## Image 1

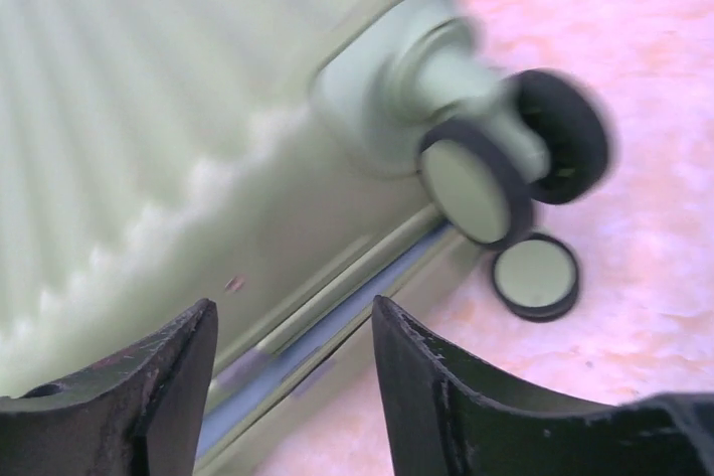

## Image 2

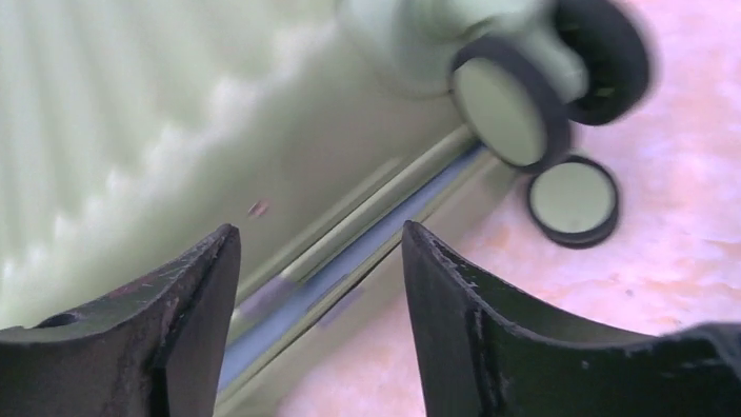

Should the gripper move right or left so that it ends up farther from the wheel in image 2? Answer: left
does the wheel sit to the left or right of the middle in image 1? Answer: right
